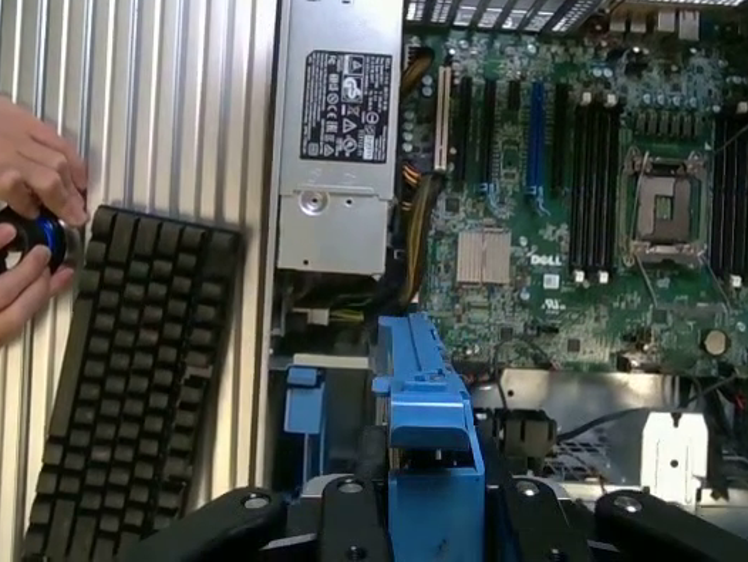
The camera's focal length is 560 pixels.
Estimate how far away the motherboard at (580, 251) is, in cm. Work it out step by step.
Physical size ≈ 28.9 cm
Edge pixels: (578, 369), (586, 37)
Size in the image = sqrt((586 - 578)^2 + (369 - 37)^2) = 332 px
Depth = focal length * physical size / size in the image = 560 * 28.9 / 332 = 48.7 cm
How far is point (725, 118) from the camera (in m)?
0.49
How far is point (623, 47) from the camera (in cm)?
47.9
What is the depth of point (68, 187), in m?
0.47
